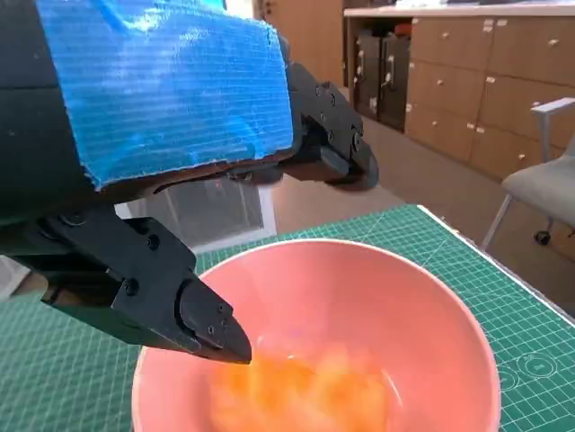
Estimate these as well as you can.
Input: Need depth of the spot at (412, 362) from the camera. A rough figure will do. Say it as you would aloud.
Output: Twenty-five centimetres.
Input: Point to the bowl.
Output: (431, 307)
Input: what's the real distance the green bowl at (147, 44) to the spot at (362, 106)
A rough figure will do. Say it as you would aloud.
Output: Not in the image.
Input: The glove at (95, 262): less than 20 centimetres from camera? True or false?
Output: Not visible.
